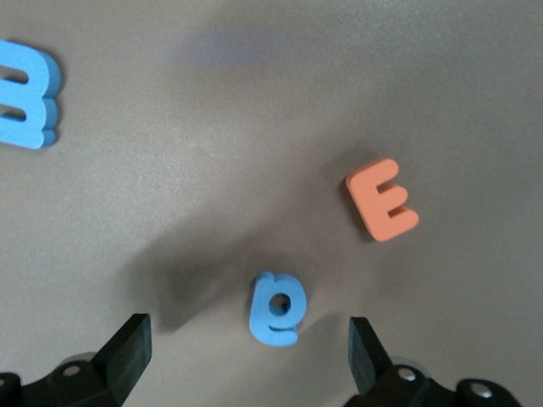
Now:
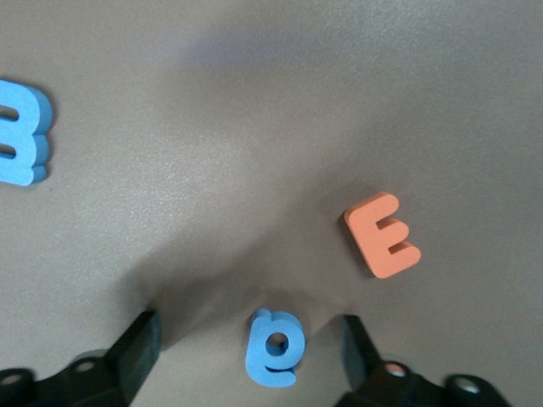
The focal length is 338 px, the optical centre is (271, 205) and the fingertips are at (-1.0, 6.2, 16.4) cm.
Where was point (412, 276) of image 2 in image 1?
[409, 240]
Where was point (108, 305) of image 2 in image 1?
[115, 279]
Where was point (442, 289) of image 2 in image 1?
[438, 252]
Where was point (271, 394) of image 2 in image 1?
[274, 353]
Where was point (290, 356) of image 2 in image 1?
[292, 316]
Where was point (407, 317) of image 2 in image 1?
[405, 280]
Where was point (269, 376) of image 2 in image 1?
[272, 335]
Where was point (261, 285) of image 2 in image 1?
[265, 249]
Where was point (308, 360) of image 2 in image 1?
[309, 320]
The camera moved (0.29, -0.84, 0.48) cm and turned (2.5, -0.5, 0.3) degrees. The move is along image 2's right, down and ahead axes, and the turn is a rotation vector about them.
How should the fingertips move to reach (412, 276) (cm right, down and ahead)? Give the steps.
Match in image 1: (409, 240)
Lens distortion: small
With the camera's turn undone = (409, 240) rotated by (-2.5, 0.5, -0.3) degrees = (413, 254)
Disparity in y = 254 - 276 = -22 px
Pixels from centre = 254 - 205 = 49 px
Depth = (focal length · move down - pixels from centre · move ahead) / disparity = (338 · (-0.84) - 49 · 0.48) / (-22) = (-283.92 - 23.52) / (-22) = -307.44 / (-22) = 14.0 cm
Right of the camera = (x - centre x) · depth / focal length = (412 - 271) · 14.0 / 338 = 5.8 cm
Down from the camera = (y - centre y) · depth / focal length = (276 - 205) · 14.0 / 338 = 2.9 cm
Offset = (right, down, depth) - fingertips = (5.8, 2.9, 14.0) - (-1.0, 6.2, 16.4) = (6.8, -3.3, -2.4) cm
If I closed now, would that point be between the fingertips? no
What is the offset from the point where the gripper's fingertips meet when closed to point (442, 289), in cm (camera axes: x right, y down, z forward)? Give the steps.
Match in image 1: (438, 252)
Lens distortion: small
With the camera's turn undone = (438, 252) rotated by (-2.5, 0.5, -0.3) degrees = (443, 266)
Disparity in y = 266 - 289 = -23 px
Pixels from centre = 266 - 205 = 61 px
Depth = (focal length · move down - pixels from centre · move ahead) / disparity = (338 · (-0.84) - 61 · 0.48) / (-23) = (-283.92 - 29.28) / (-23) = -313.2 / (-23) = 13.6 cm
Right of the camera = (x - centre x) · depth / focal length = (442 - 271) · 13.6 / 338 = 6.9 cm
Down from the camera = (y - centre y) · depth / focal length = (289 - 205) · 13.6 / 338 = 3.4 cm
Offset = (right, down, depth) - fingertips = (6.9, 3.4, 13.6) - (-1.0, 6.2, 16.4) = (7.9, -2.8, -2.8) cm
If I closed now, would that point be between the fingertips? no
